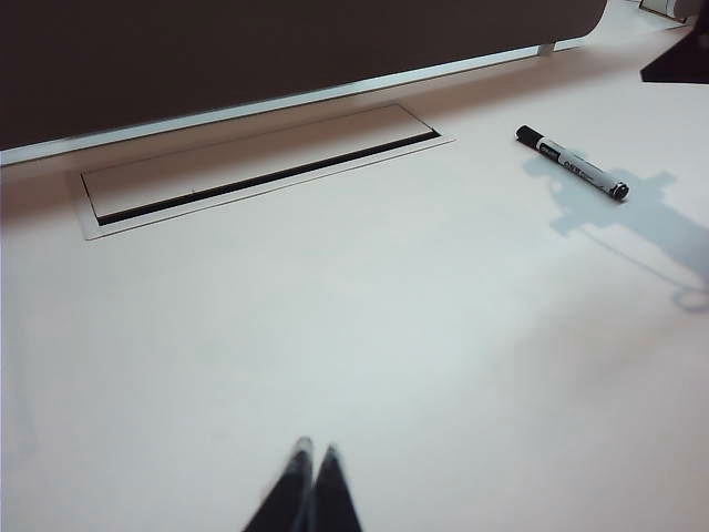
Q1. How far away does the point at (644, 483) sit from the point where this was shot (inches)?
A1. The z-distance from the camera to the point at (644, 483) is 11.6 in.

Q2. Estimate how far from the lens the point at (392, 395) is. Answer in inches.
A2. The distance from the camera to the point at (392, 395) is 12.9 in.

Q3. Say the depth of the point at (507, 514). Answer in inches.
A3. The point at (507, 514) appears at a camera distance of 10.9 in.

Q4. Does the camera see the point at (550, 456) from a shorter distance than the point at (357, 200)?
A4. Yes

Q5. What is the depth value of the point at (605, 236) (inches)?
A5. The point at (605, 236) sits 18.3 in from the camera.

